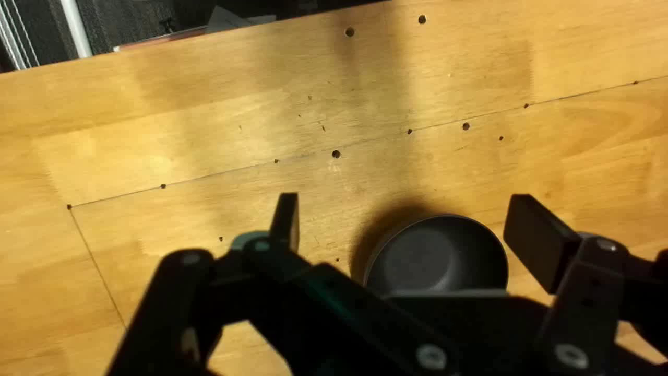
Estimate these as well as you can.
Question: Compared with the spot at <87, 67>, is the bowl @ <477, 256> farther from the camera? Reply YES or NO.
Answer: YES

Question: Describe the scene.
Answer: The camera looks down on a light wooden surface marked with thin dark lines and small holes. A round black container sits near the bottom, between the dark fingers of a gripper. Beyond the top edge of the wood is a dark area with a few pale objects at the left.

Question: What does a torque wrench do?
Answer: It lets you tighten a bolt or nut to a chosen torque.

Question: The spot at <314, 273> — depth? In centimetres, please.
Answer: 9.4 cm

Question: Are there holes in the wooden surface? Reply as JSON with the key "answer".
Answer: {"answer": "yes"}

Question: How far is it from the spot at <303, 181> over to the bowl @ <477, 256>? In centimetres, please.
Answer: 24.9 cm

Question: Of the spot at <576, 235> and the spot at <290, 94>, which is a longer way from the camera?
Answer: The spot at <290, 94>

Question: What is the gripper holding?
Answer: Nothing that can be seen

